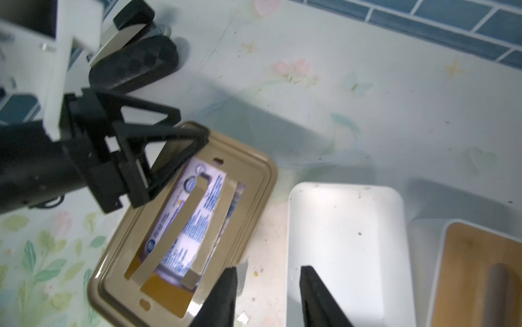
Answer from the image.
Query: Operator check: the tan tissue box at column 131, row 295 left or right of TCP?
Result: From what I can see, left.
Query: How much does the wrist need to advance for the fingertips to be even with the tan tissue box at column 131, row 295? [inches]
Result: Roughly 1.9 inches ahead of the tips.
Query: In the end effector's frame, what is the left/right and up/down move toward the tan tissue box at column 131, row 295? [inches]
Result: Move the gripper 5.2 inches to the left and 3.9 inches down.
